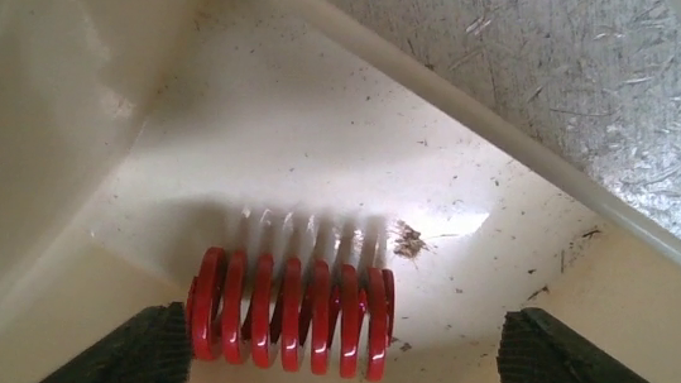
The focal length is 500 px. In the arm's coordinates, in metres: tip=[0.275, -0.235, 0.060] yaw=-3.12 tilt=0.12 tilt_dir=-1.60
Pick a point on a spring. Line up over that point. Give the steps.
Spring: pixel (219, 334)
Going straight down, the gripper lands at: (350, 224)
Gap right in the picture ~ -0.034 m
Gap up in the picture ~ -0.019 m
Picture right, in the arm's axes = (cos(yaw), sin(yaw)) = (cos(-3.12), sin(-3.12)) = (-1.000, -0.022)
Picture up, in the arm's axes = (-sin(yaw), cos(yaw)) = (0.022, -1.000)
Move = gap right * picture right + gap up * picture up = -0.034 * (-1.000, -0.022) + (-0.019) * (0.022, -1.000) = (0.034, 0.020) m
New position = tip + move = (0.275, -0.235) + (0.034, 0.020) = (0.309, -0.215) m
Length of the move = sqrt(0.034**2 + 0.020**2) = 0.039 m
Already lined up (within 0.02 m)? 0.039 >= 0.02, so no
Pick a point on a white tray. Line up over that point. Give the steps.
White tray: pixel (152, 99)
Going straight down, the gripper lands at: (350, 224)
Gap right in the picture ~ -0.052 m
Gap up in the picture ~ 0.037 m
Picture right, in the arm's axes = (cos(yaw), sin(yaw)) = (cos(-3.12), sin(-3.12)) = (-1.000, -0.022)
Picture up, in the arm's axes = (-sin(yaw), cos(yaw)) = (0.022, -1.000)
Move = gap right * picture right + gap up * picture up = -0.052 * (-1.000, -0.022) + 0.037 * (0.022, -1.000) = (0.053, -0.036) m
New position = tip + move = (0.275, -0.235) + (0.053, -0.036) = (0.328, -0.271) m
Length of the move = sqrt(0.053**2 + (-0.036)**2) = 0.064 m
Already lined up (within 0.02 m)? 0.064 >= 0.02, so no
